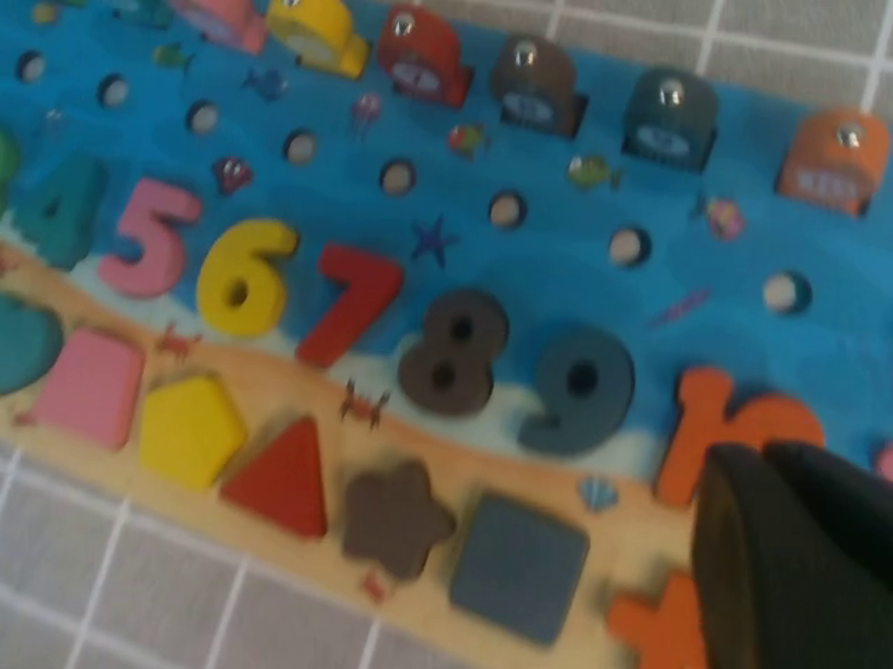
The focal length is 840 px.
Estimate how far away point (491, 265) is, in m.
0.26
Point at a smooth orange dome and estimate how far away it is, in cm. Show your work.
Location: (833, 159)
Endpoints: (792, 144), (883, 171)
Size in pixels = √((883 - 792)² + (171 - 144)²) = 95 px
Physical size ≈ 2.3 cm
Distance = focal length × physical size / size in pixels = 840 × 2.3 / 95 = 20.3 cm
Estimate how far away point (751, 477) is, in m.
0.10
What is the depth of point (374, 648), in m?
0.27
